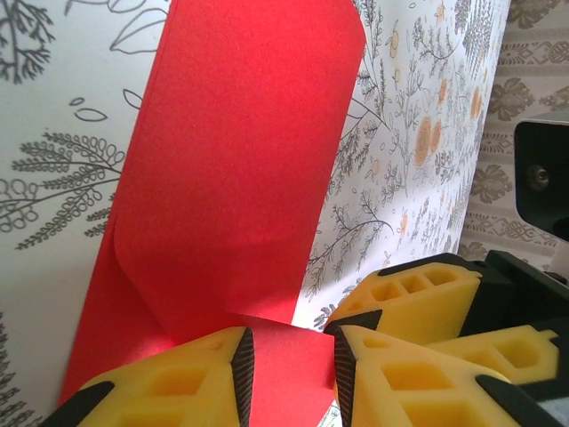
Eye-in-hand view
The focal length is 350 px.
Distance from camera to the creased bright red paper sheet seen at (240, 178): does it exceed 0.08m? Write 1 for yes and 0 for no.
1
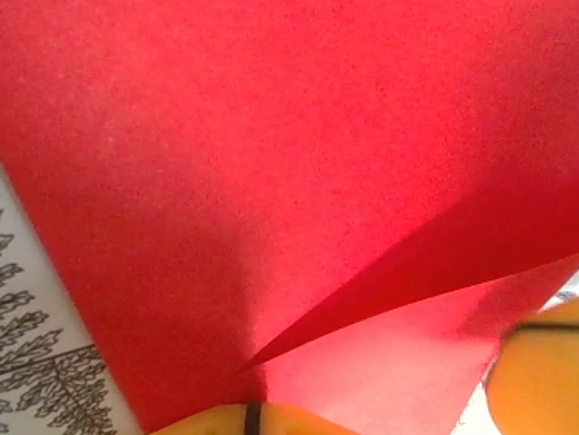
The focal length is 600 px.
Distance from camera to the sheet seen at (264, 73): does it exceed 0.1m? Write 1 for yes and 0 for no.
0
